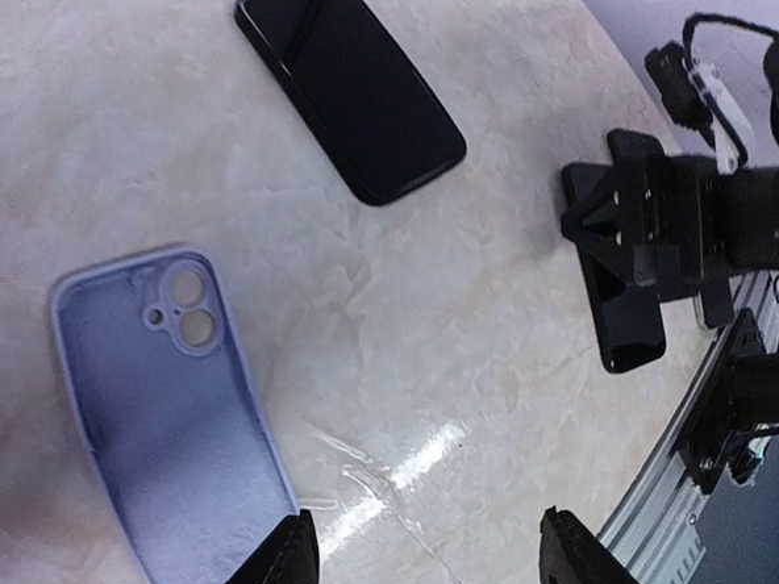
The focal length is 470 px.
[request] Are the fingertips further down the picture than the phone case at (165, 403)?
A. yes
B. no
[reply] A. yes
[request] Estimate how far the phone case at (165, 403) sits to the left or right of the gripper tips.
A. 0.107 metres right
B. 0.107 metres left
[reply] B. 0.107 metres left
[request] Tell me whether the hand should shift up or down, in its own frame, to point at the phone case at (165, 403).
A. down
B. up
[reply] A. down
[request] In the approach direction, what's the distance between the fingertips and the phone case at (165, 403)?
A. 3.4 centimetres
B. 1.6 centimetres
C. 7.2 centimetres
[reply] C. 7.2 centimetres
